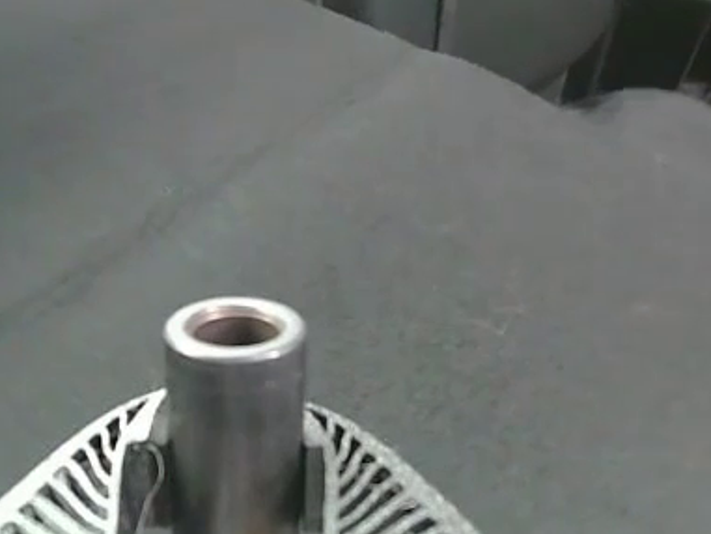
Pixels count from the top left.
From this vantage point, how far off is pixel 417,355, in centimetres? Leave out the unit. 34.1
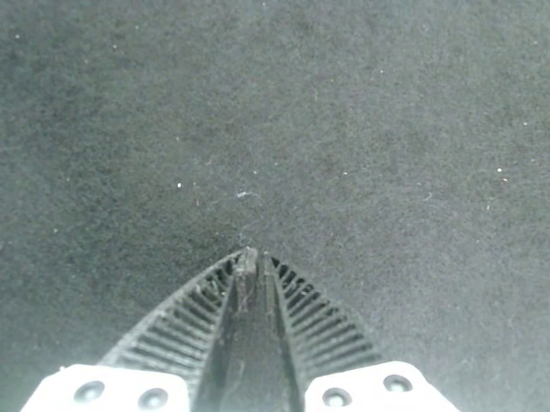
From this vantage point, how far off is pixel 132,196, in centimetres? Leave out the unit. 14.5
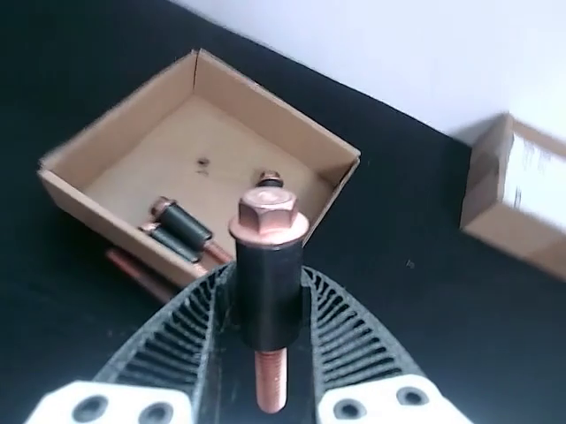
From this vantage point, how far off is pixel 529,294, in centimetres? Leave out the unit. 34.3
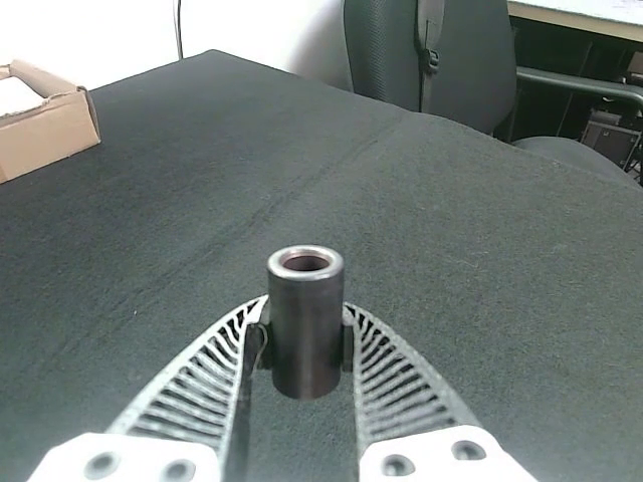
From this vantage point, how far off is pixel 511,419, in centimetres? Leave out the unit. 25.1
